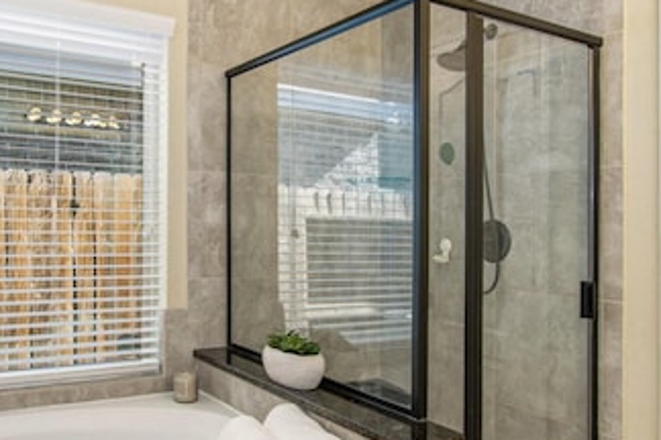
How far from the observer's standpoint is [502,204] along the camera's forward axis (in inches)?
82.4

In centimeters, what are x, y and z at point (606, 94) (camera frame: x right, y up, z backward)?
(93, 43, -232)

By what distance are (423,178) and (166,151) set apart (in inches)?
46.2

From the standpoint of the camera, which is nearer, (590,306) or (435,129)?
(435,129)

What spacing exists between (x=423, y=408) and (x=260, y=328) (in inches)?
33.6

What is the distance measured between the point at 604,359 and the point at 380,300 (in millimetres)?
850

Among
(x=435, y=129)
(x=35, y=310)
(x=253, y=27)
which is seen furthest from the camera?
(x=253, y=27)

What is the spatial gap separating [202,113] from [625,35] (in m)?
1.57

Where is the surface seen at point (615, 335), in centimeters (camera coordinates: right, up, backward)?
(94, -39, -228)

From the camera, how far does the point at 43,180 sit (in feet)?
7.41

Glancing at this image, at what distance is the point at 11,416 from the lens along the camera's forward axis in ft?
7.04

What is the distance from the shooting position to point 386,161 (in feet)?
6.52

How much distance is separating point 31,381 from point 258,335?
873 millimetres

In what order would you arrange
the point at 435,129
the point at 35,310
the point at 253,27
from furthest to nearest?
1. the point at 253,27
2. the point at 35,310
3. the point at 435,129

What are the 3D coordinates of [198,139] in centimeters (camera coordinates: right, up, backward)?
(-56, 34, -263)

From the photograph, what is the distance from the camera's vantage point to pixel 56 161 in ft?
7.52

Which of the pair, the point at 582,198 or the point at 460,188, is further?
the point at 582,198

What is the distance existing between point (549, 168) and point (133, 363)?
67.8 inches

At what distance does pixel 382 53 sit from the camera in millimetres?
1978

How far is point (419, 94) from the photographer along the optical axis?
1.84 metres

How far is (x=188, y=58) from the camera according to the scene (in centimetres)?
261

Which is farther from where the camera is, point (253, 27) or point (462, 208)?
point (253, 27)

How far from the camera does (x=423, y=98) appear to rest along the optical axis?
1.84m
